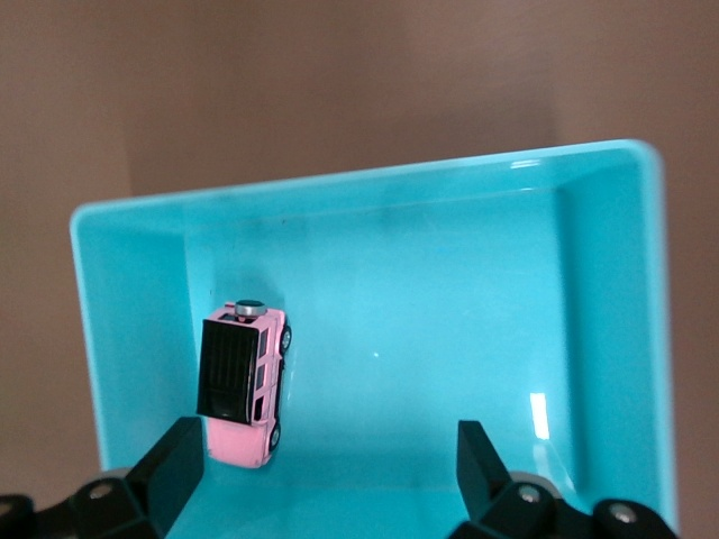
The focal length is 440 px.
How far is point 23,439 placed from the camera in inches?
14.63

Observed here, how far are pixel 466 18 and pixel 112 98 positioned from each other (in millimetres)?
269

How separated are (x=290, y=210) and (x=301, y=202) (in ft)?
0.08

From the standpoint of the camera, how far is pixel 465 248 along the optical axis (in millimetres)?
294

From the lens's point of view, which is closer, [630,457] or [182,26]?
[630,457]

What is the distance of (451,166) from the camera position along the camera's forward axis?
21.8cm

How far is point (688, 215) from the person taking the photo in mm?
271

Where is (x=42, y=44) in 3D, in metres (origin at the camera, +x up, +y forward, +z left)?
(0.179, 0.341, 0.253)

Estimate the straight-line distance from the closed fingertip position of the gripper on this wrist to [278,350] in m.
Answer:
0.14

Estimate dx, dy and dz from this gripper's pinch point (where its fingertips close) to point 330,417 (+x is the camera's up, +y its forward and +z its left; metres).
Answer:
(-0.048, 0.155, 0.012)

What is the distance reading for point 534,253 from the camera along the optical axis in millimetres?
287

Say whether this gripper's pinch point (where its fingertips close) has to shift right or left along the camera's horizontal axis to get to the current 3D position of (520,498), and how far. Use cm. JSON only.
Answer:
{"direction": "right", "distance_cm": 4.8}

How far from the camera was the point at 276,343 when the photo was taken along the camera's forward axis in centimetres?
29.8

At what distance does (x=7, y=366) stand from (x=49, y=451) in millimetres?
82

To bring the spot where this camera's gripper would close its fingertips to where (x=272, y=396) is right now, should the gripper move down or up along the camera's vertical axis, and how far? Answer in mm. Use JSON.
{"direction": "down", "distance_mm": 30}

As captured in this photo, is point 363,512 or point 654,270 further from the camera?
point 363,512

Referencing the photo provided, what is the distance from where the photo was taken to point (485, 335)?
0.972 ft

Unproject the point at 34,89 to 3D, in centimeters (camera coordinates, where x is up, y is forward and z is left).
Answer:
(14.6, 34.5, 26.3)

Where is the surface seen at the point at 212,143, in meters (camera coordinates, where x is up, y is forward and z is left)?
(0.095, 0.322, 0.111)

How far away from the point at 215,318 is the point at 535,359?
21.5cm

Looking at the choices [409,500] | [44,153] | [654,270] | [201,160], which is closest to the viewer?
[654,270]

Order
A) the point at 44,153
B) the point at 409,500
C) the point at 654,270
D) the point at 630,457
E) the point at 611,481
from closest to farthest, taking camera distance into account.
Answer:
1. the point at 654,270
2. the point at 630,457
3. the point at 611,481
4. the point at 409,500
5. the point at 44,153

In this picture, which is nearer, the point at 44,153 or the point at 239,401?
the point at 239,401

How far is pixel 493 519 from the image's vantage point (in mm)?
95

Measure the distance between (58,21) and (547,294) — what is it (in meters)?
0.42

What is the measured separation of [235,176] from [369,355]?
6.44 inches

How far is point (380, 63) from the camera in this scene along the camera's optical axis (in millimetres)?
296
